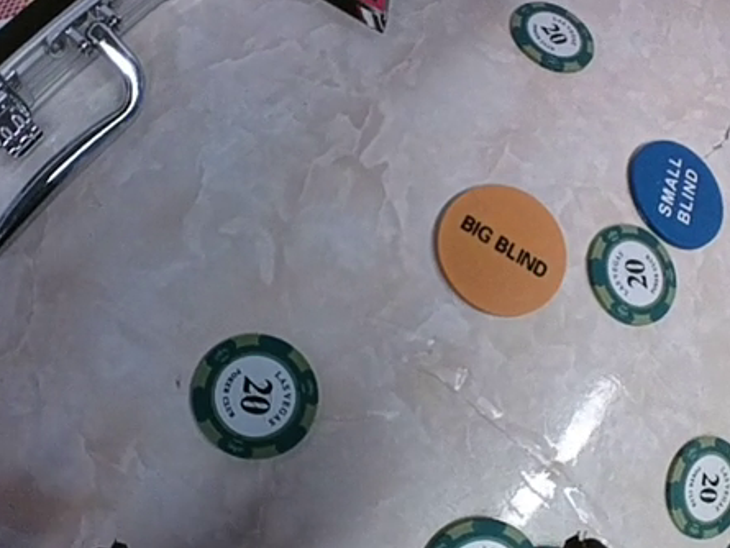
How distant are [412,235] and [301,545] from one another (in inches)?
4.35

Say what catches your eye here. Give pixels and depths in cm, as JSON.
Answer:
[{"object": "orange disc", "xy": [501, 250], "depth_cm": 20.0}, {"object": "blue disc", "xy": [675, 194], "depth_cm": 21.9}, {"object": "green chip", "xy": [255, 396], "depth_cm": 17.7}]

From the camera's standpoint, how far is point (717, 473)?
187 millimetres

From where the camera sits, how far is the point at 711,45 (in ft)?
0.842

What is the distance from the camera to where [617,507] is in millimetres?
182

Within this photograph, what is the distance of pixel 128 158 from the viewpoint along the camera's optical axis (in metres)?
0.198

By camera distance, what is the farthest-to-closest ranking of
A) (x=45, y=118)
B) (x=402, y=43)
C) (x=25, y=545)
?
(x=402, y=43), (x=45, y=118), (x=25, y=545)

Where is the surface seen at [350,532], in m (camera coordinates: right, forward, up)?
(-0.004, 0.171, -0.081)

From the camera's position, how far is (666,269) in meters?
0.210

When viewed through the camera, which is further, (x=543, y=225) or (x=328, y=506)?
(x=543, y=225)

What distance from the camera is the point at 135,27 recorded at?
0.710 ft

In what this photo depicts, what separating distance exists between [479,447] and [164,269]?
0.396 feet

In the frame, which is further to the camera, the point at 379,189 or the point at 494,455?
the point at 379,189

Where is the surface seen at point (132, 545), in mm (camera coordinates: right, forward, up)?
(-74, 160, -86)

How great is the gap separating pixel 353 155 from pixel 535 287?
81mm

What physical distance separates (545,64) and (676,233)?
90 mm

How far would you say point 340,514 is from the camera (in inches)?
6.76

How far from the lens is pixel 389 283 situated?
0.643ft
